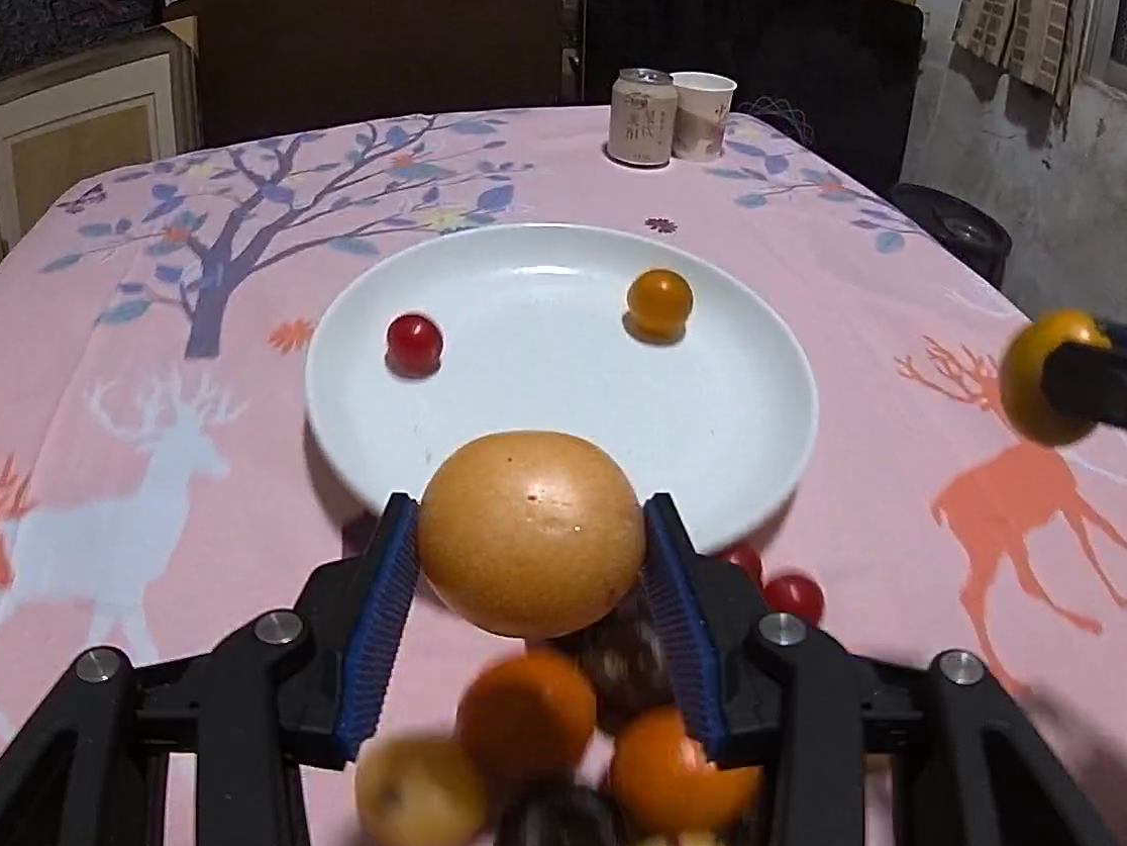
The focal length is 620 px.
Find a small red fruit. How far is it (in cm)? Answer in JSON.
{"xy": [414, 342], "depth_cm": 31.6}
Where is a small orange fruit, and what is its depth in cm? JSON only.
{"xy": [659, 301], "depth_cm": 34.6}
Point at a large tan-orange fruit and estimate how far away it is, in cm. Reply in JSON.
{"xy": [533, 532], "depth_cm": 10.5}
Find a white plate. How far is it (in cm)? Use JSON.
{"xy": [538, 390], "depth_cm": 32.4}
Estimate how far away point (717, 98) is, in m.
0.562
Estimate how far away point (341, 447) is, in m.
0.256
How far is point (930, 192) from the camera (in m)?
1.398
